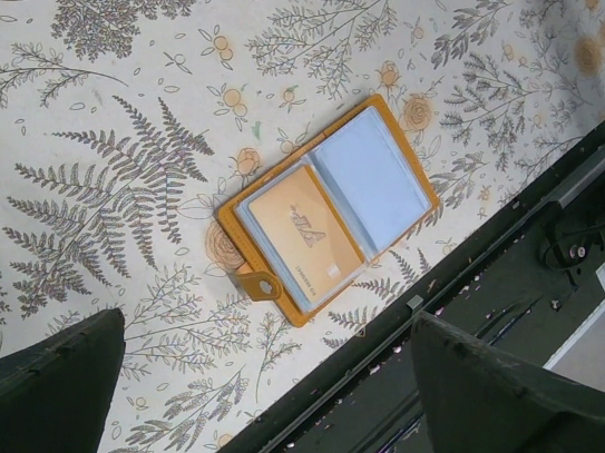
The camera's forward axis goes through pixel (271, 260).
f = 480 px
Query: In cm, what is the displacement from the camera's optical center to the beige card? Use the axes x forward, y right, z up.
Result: (33.4, 2.0, 2.6)
